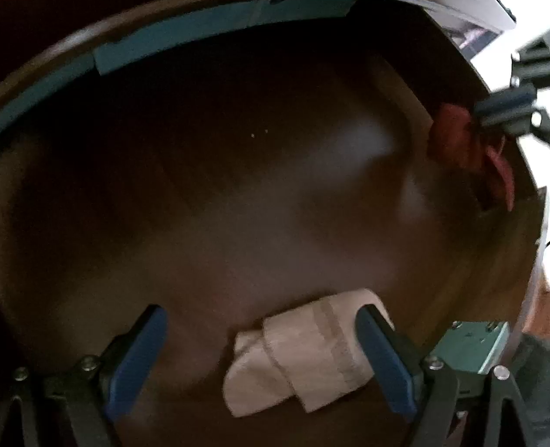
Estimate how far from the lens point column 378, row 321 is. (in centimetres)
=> 9.8 cm
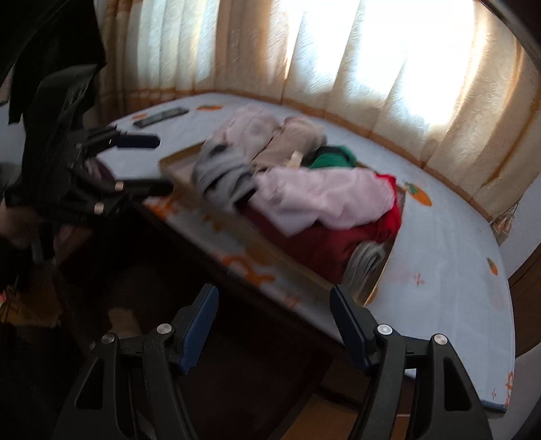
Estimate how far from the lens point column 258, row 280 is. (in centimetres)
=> 18.0 cm
